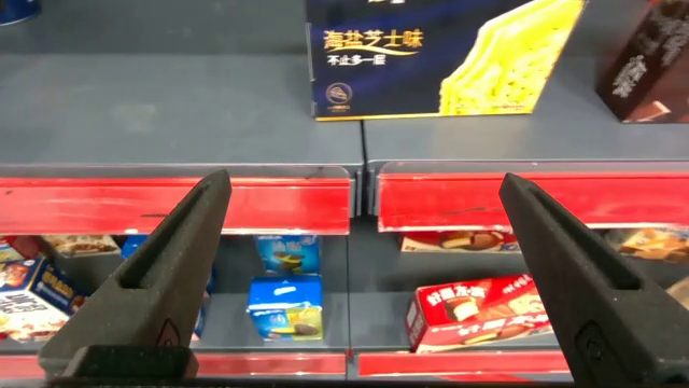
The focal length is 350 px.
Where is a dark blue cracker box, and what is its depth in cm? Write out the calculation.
Position in the image: (285, 298)
Edge pixels: (248, 308), (321, 308)
Size in the image = 321 - 248 = 73 px
Real size ≈ 9.3 cm
Distance = focal length × real size / size in the image = 350 × 9.3 / 73 = 44.6 cm
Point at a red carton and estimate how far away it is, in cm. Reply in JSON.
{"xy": [479, 312], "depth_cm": 46.2}
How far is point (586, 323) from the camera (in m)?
0.080
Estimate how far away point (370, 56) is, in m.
0.218
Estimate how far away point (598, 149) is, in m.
0.233
